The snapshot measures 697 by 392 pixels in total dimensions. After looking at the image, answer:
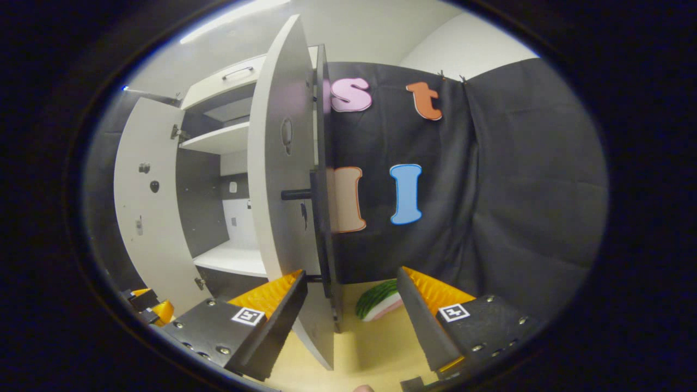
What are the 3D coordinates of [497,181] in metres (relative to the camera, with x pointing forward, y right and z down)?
(0.611, 0.724, -0.106)

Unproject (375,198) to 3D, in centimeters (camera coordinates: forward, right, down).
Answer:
(77.4, 11.8, -0.7)

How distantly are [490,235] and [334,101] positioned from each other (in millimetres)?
1075

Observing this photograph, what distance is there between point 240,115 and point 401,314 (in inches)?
48.98

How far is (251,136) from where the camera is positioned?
11.0cm

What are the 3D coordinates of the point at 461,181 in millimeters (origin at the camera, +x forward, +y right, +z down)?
(728, 556, -105)

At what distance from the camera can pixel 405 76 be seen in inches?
25.89

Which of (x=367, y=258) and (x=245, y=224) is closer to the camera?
(x=245, y=224)

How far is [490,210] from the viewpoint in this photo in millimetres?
662

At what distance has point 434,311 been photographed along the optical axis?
0.235 ft

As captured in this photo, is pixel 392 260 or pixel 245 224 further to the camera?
pixel 392 260

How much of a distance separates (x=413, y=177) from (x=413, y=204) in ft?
0.47

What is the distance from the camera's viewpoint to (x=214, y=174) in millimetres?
605

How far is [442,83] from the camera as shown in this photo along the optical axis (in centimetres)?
65.2

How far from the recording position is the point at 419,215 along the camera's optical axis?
0.78 metres

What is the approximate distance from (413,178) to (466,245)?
0.55 metres

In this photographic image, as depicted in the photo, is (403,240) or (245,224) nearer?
(245,224)

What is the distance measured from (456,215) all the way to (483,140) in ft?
1.57

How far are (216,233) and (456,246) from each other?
1.21 meters

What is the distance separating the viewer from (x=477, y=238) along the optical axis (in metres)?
0.72

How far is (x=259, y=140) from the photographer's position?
112 mm
